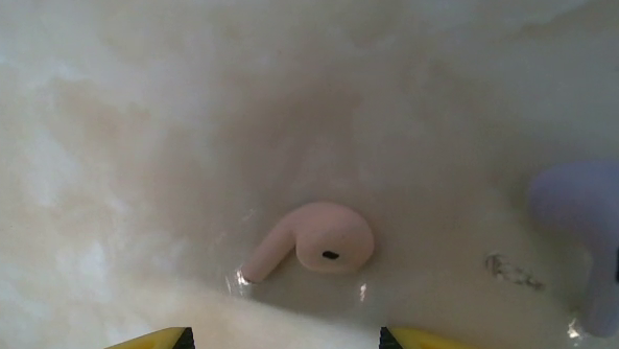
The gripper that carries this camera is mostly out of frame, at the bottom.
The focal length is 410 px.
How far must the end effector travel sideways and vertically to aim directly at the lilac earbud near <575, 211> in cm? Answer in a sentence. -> For the TCP to aim directly at the lilac earbud near <575, 211>, the required in-plane correction is 5 centimetres right and 4 centimetres up.
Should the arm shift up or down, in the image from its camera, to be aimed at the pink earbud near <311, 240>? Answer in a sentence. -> In my own camera frame, to point at the pink earbud near <311, 240> I have to go up.
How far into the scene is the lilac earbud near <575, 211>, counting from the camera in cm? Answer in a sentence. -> Measured from the camera, the lilac earbud near <575, 211> is 7 centimetres away.
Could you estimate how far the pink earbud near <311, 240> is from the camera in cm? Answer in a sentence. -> The scene depth at the pink earbud near <311, 240> is 9 centimetres.
